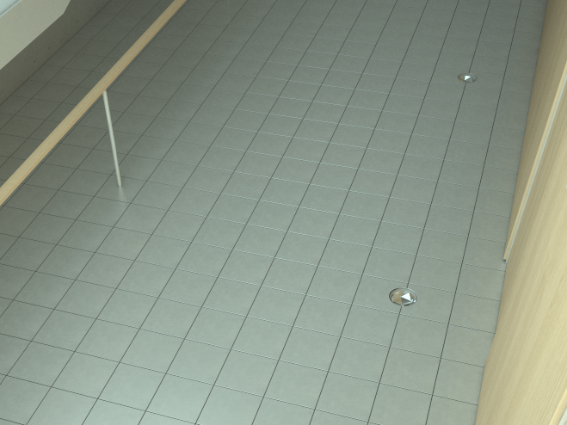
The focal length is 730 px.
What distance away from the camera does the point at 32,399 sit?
168 inches

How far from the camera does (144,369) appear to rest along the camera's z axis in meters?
4.50

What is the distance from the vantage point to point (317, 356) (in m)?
4.62

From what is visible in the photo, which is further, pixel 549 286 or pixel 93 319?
pixel 93 319

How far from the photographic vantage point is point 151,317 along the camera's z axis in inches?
192

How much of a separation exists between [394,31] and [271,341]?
4.70 metres

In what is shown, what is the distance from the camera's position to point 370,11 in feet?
29.0

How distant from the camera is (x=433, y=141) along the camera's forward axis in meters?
6.71

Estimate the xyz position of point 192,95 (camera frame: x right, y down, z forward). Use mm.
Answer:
(-871, -1059, 7357)

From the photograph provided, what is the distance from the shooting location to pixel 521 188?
5427 mm

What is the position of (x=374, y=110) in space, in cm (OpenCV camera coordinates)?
(81, -87, 713)

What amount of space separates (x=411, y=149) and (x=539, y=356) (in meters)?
4.19

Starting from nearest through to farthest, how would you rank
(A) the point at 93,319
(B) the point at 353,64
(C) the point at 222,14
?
1. (A) the point at 93,319
2. (B) the point at 353,64
3. (C) the point at 222,14

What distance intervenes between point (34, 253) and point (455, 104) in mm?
4013

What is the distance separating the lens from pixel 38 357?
456cm

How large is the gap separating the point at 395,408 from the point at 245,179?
8.52 ft

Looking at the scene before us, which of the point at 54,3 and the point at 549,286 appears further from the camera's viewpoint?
the point at 54,3

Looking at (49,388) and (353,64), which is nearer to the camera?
(49,388)

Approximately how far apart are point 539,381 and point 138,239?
3.74 metres

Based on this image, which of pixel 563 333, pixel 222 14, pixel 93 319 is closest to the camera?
pixel 563 333

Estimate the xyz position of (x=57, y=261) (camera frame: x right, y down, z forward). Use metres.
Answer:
(-1.66, 0.34, 5.35)

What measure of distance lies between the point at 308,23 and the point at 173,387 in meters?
5.26

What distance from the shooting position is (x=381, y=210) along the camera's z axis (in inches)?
232
